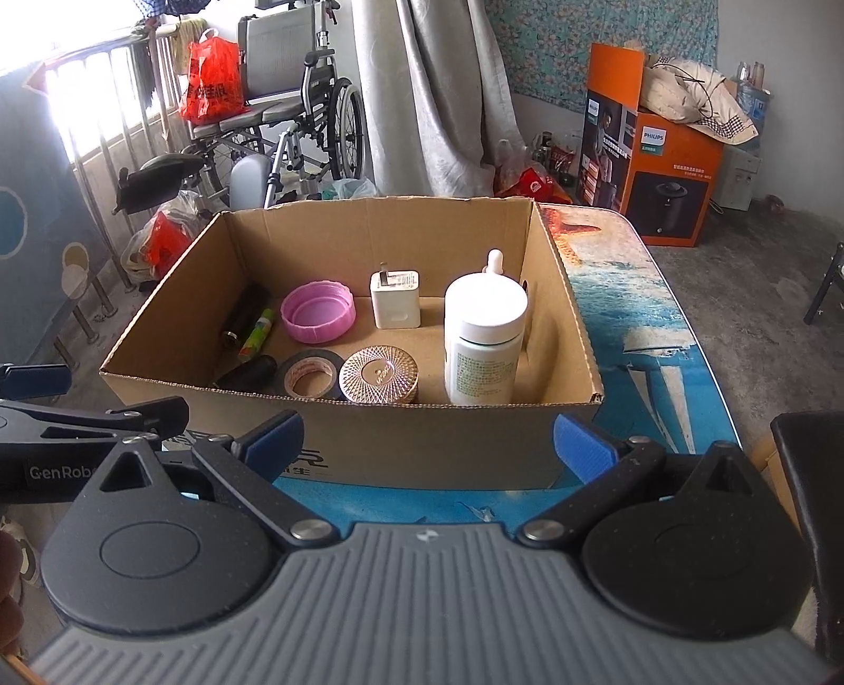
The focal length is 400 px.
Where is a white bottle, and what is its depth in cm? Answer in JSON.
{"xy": [485, 305], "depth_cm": 24.7}
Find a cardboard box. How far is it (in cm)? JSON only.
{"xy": [432, 443], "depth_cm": 21.3}
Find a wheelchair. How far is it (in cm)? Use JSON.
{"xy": [291, 81], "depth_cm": 145.1}
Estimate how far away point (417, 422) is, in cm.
19.8
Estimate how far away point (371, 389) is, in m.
0.282
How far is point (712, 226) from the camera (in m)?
1.572
